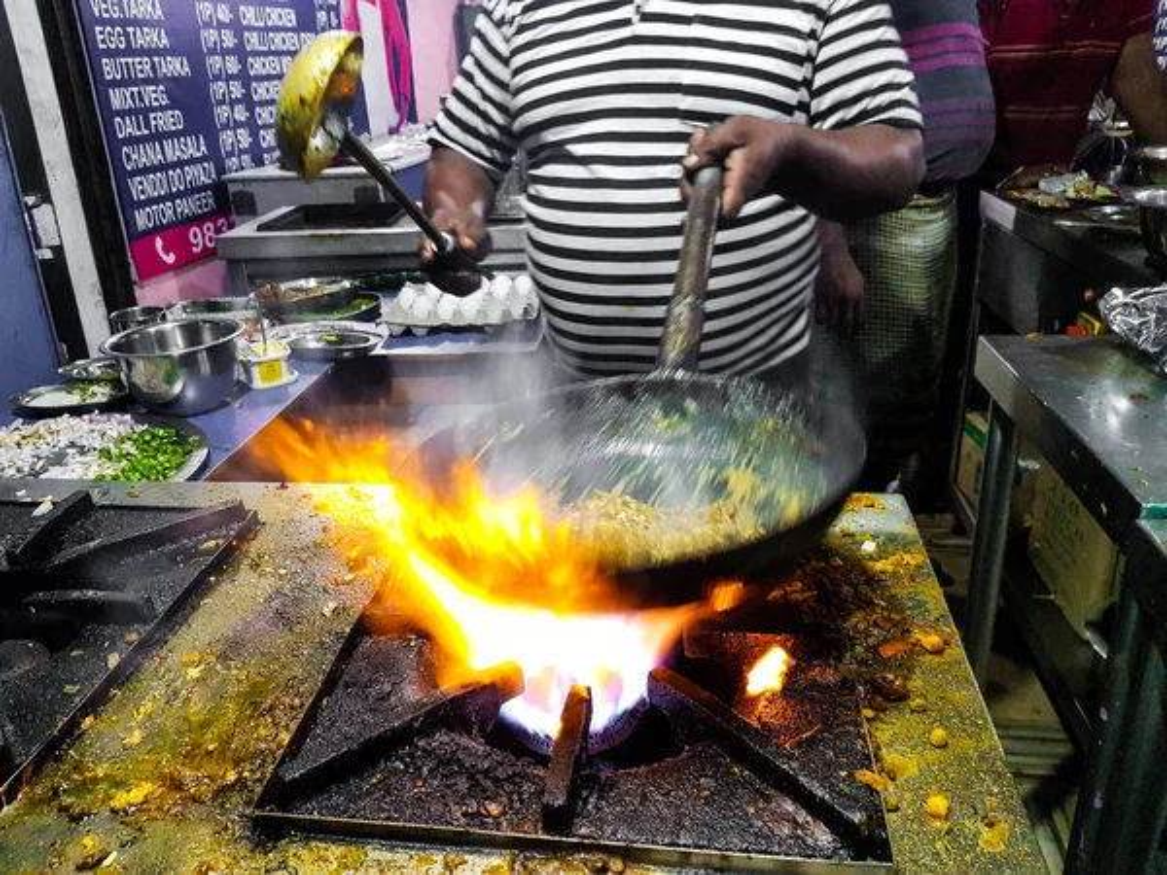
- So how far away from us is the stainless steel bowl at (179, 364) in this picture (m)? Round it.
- Roughly 1.78 m.
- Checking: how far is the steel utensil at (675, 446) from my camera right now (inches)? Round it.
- I'd estimate 44 in.
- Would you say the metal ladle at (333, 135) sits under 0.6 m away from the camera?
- No
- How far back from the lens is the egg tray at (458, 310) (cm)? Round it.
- The camera is 217 cm from the egg tray at (458, 310).
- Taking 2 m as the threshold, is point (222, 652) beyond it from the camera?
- No
